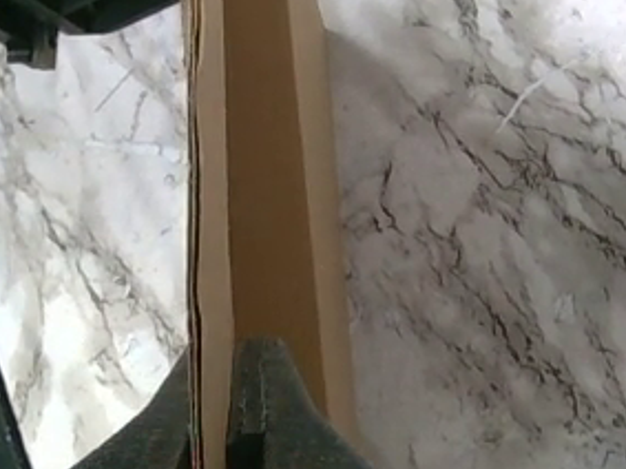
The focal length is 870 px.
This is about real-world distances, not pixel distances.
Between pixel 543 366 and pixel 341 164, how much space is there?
0.388 ft

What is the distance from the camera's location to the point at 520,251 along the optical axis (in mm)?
328

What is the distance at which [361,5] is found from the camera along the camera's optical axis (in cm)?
37.9

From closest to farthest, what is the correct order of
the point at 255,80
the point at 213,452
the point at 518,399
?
the point at 213,452 < the point at 255,80 < the point at 518,399

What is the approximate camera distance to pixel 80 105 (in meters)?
0.461

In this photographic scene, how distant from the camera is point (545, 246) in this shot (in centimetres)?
32.4

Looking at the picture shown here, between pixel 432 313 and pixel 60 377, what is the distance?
0.674 ft

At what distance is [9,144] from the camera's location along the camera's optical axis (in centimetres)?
48.6

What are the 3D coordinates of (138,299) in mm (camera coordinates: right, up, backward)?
(-85, -32, -421)

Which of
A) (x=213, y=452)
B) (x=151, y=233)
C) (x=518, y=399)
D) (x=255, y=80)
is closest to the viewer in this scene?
(x=213, y=452)

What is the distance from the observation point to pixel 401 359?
1.138 ft

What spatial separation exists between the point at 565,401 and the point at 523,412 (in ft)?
0.052

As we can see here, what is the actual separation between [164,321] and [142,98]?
0.375 ft

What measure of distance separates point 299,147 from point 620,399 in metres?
0.151

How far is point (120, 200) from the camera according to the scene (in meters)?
0.436

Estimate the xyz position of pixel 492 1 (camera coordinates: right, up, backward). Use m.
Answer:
(0.071, 0.092, -0.348)

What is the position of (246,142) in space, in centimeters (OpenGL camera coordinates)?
(-1.8, 2.4, -23.2)

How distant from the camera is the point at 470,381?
331 millimetres

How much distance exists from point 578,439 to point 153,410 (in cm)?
23.7

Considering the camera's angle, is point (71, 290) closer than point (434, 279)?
No

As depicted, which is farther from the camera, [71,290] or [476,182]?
[71,290]

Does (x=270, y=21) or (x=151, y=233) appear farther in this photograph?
(x=151, y=233)

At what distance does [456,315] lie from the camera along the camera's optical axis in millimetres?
338
